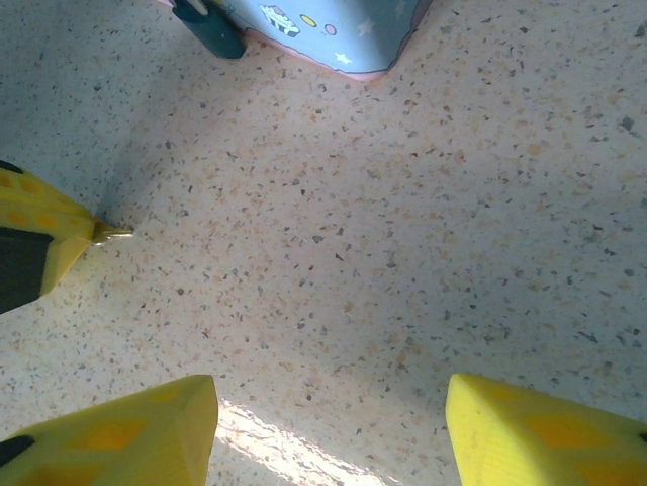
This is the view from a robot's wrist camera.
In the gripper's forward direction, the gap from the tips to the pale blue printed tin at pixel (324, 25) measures 3.3 inches.
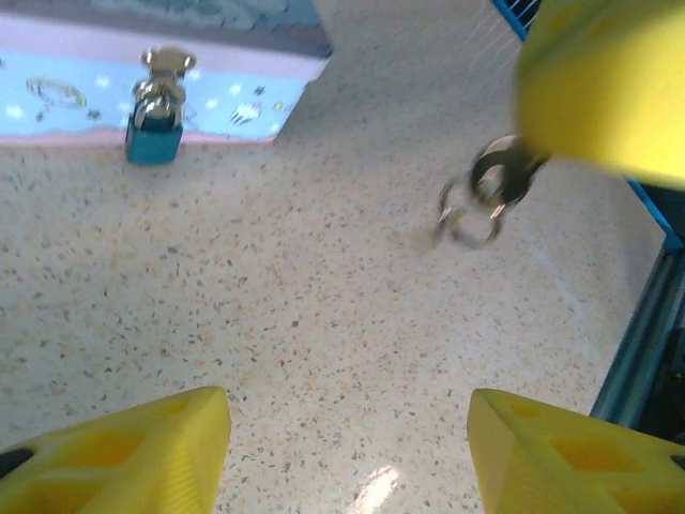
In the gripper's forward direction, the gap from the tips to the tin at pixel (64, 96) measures 4.7 inches.
